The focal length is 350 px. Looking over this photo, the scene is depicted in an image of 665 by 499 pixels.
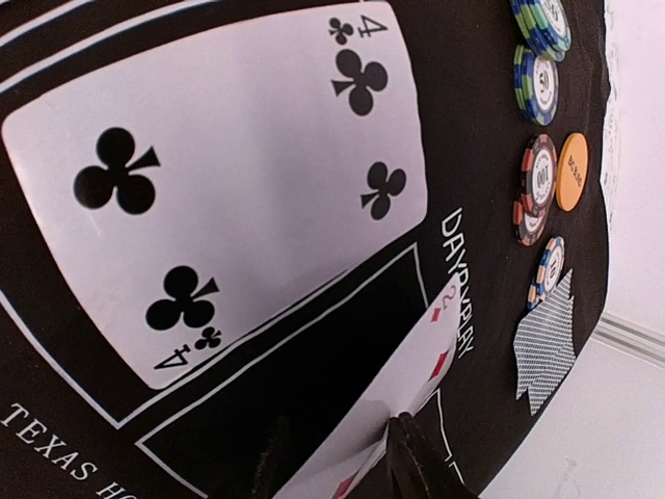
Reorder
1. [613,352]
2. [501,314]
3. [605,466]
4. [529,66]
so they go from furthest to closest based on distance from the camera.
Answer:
[613,352], [605,466], [501,314], [529,66]

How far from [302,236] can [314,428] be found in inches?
2.44

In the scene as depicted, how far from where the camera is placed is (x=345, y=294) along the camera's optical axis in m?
0.092

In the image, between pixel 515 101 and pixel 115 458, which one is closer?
pixel 115 458

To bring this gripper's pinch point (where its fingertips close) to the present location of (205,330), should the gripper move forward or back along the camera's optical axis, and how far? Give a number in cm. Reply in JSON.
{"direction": "back", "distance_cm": 2.5}

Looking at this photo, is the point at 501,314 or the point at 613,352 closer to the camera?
the point at 501,314

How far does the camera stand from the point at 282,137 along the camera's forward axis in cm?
6.7

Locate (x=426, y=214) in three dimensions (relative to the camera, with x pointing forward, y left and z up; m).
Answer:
(0.104, -0.028, 0.010)

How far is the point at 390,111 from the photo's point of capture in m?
0.081

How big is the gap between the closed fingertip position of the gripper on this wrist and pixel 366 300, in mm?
39

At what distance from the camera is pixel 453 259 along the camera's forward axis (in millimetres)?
119

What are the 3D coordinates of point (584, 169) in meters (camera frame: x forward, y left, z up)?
(0.186, -0.161, 0.050)

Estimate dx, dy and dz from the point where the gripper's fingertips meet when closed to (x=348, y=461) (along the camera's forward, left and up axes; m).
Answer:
(0.009, -0.003, -0.018)

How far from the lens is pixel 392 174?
3.44 inches

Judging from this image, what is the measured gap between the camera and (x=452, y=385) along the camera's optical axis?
0.484 ft

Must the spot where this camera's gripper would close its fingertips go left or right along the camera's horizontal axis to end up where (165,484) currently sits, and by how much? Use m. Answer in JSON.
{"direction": "left", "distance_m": 0.046}

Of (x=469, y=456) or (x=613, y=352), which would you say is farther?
(x=613, y=352)

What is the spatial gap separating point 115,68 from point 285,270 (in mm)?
53

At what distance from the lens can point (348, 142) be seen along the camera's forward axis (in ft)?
0.251

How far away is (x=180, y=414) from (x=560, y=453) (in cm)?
42.6

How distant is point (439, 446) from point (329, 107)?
17.4cm

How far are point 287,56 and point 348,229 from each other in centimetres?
4.2

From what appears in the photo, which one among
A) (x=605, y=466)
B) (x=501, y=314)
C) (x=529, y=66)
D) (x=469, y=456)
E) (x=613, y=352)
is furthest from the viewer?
(x=613, y=352)

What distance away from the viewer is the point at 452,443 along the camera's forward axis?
170 mm

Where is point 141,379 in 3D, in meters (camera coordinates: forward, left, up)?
(0.063, 0.040, -0.028)

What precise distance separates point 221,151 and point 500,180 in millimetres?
109

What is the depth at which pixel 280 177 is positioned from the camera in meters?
0.070
